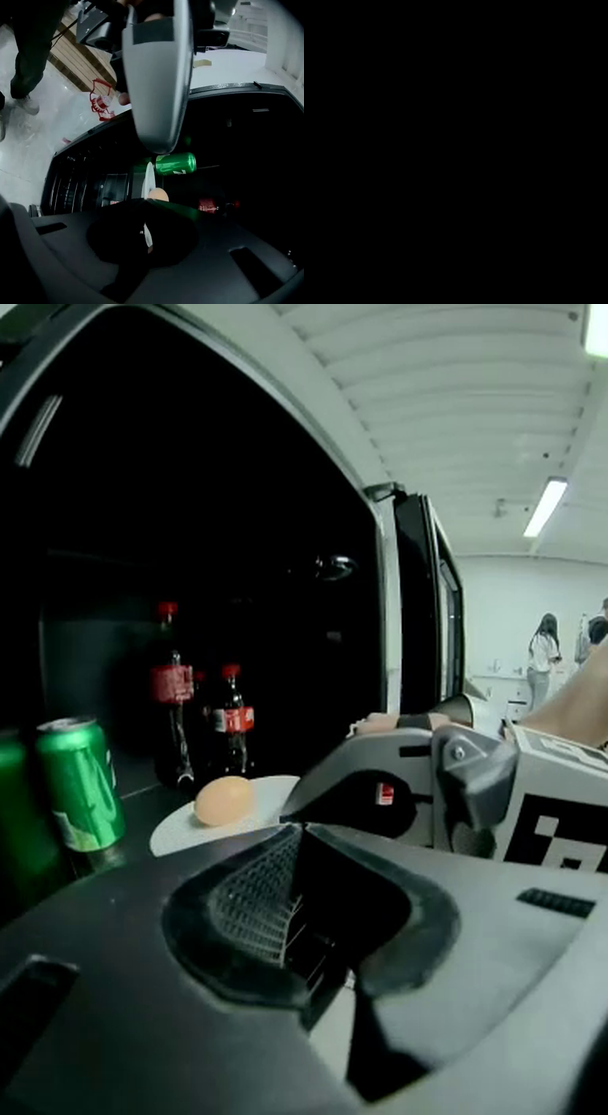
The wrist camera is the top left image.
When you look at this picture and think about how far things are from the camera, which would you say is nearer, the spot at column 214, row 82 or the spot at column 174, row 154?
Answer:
the spot at column 174, row 154
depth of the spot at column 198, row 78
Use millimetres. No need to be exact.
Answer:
903 millimetres
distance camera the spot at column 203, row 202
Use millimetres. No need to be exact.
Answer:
221 millimetres
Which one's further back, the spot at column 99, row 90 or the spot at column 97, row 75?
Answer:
the spot at column 97, row 75
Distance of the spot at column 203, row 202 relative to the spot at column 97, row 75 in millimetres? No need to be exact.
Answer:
1764 millimetres
